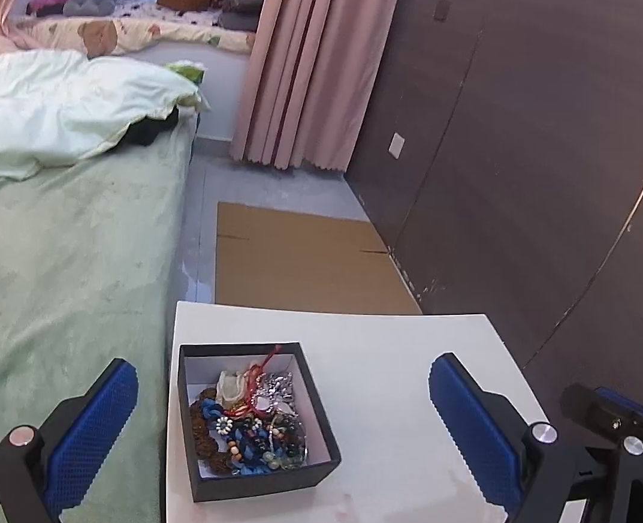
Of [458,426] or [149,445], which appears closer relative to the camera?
[458,426]

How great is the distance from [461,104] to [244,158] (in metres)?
1.08

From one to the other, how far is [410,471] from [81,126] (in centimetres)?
75.7

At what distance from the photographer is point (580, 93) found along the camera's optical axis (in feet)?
2.19

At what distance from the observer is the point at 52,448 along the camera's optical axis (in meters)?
0.06

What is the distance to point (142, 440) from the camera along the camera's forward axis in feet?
0.85

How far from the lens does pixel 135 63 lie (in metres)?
0.76

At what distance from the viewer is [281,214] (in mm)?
1506

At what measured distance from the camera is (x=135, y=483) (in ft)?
0.74

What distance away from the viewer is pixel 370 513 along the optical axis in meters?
0.26

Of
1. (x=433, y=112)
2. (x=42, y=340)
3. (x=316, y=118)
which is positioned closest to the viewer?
(x=42, y=340)

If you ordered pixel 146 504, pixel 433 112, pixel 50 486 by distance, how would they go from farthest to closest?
1. pixel 433 112
2. pixel 146 504
3. pixel 50 486

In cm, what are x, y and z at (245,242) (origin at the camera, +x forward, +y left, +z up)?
(128.6, 26.9, 6.6)

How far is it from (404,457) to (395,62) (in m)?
1.64

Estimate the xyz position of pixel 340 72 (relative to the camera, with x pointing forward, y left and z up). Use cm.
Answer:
(156.5, -10.6, 88.0)

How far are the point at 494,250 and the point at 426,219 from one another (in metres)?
0.35

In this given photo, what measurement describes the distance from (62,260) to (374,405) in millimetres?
404

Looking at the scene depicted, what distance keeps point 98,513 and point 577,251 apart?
0.94m

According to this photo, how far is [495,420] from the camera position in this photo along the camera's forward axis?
0.08m

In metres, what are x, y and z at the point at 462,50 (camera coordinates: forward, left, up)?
(1.078, -0.519, 0.733)

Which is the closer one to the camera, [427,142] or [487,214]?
[487,214]

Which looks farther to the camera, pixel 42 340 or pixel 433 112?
pixel 433 112

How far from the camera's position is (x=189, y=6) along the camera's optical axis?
1.73 meters
